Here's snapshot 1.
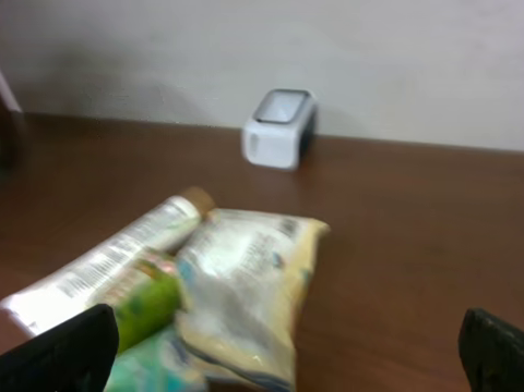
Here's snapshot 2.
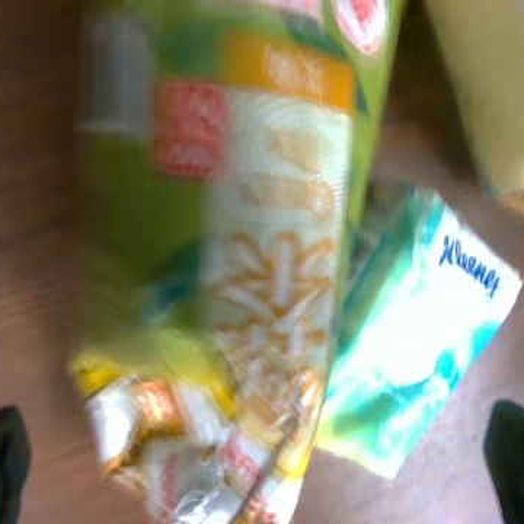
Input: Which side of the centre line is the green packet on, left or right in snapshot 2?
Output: right
